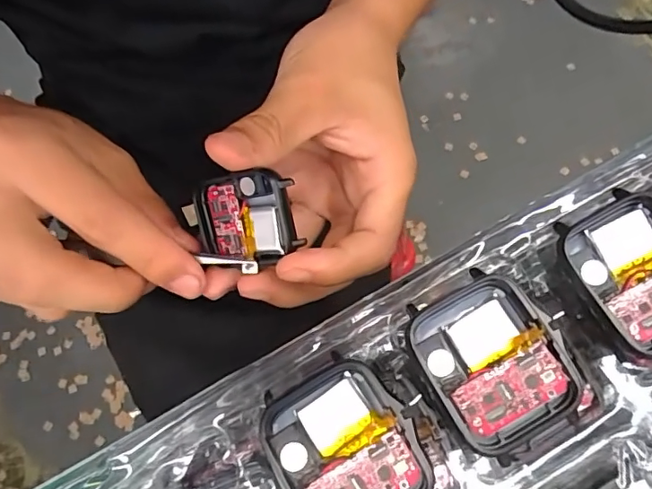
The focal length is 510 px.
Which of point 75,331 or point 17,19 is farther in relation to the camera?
point 75,331

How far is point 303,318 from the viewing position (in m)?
0.326

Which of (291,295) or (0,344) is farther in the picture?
(0,344)

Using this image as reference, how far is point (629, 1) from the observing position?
3.699ft

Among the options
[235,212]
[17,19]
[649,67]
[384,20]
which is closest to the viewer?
[235,212]

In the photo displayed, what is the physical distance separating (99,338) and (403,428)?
1030 millimetres

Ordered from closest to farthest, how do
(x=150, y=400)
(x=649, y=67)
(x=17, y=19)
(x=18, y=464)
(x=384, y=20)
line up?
1. (x=384, y=20)
2. (x=150, y=400)
3. (x=17, y=19)
4. (x=18, y=464)
5. (x=649, y=67)

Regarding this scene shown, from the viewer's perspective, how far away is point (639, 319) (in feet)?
0.482

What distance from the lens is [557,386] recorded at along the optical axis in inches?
5.52

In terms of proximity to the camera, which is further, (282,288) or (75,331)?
(75,331)

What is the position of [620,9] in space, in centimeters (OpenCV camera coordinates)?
(66.3, -53.0, 113.7)

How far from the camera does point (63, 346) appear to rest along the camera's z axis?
1.037 meters

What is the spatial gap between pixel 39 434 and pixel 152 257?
99.7 cm

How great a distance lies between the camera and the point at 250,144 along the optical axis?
0.187 meters

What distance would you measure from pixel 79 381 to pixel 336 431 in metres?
1.017

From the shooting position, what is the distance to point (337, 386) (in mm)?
148

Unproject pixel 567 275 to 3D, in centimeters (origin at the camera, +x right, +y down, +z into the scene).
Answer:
(7.4, 1.0, 15.5)

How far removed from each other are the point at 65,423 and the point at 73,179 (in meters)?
0.971

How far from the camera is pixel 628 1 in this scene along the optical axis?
1.128m

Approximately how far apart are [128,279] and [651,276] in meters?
0.177

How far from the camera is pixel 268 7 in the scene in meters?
0.339

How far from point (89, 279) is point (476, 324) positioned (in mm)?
133

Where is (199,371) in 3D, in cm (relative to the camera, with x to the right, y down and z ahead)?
(-7.6, 7.6, 30.6)
